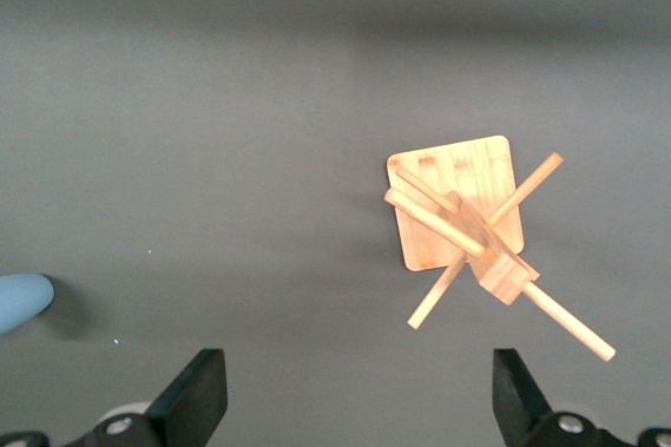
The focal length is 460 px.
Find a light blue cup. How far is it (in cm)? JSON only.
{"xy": [25, 293], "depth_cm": 61.3}
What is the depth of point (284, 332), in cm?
65.0
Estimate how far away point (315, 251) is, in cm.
63.3
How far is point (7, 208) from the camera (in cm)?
65.8
